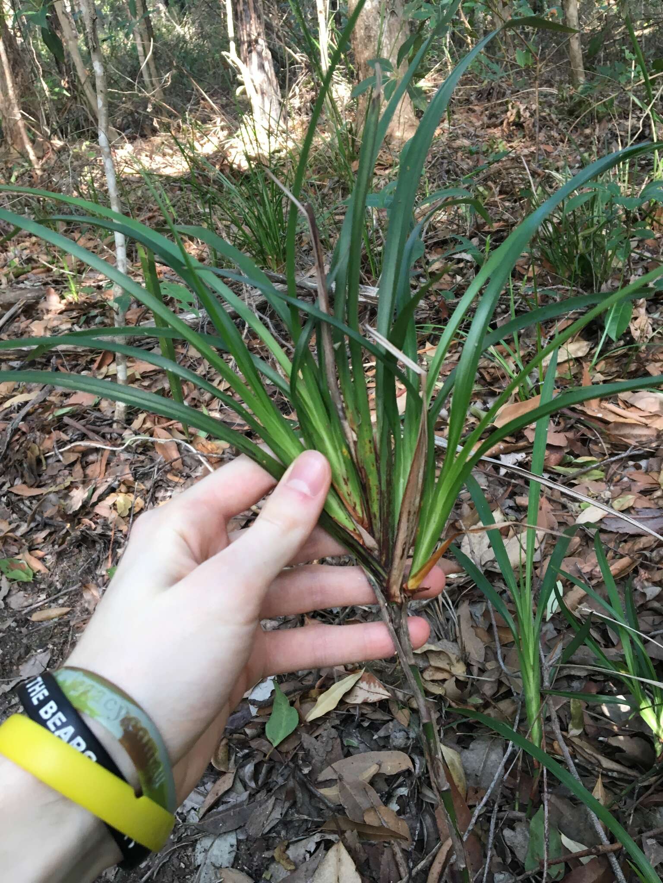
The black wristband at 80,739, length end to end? Estimated 6.6 centimeters.
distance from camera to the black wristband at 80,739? Approximately 21.9 centimeters.
